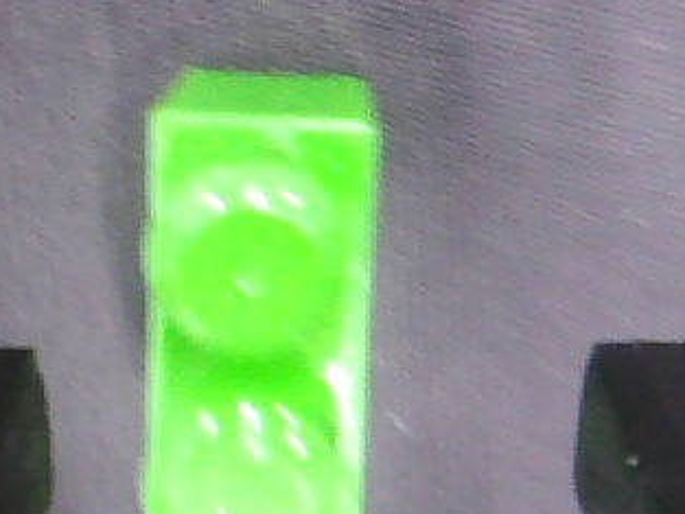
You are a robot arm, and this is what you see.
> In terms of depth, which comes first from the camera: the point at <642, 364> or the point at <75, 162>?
point at <642, 364>
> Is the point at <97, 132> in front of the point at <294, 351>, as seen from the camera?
No.
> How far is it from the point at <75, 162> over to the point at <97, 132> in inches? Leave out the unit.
0.3
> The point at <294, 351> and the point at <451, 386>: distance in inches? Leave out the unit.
2.3
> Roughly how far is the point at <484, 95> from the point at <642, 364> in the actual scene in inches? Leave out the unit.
3.6
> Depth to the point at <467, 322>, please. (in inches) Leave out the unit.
8.0
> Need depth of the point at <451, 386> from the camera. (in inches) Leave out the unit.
8.2
